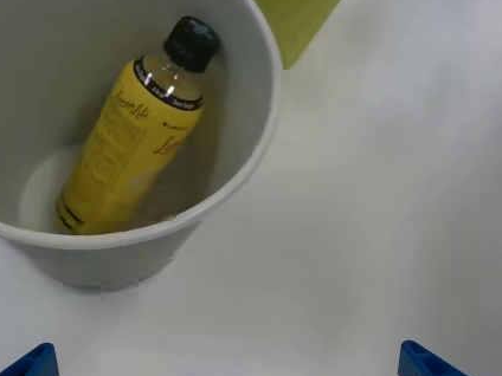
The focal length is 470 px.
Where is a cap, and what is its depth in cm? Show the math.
Pixel: (191, 44)
Edge pixels: (178, 66), (204, 23)
Apparent span = sqrt((204 - 178)**2 + (66 - 23)**2) = 50 px
Real span ~ 3.1 cm
Depth = focal length * real span / apparent span = 470 * 3.1 / 50 = 29.1 cm
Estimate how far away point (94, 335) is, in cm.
40.3
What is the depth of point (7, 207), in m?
0.39
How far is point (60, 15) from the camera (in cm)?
31.9
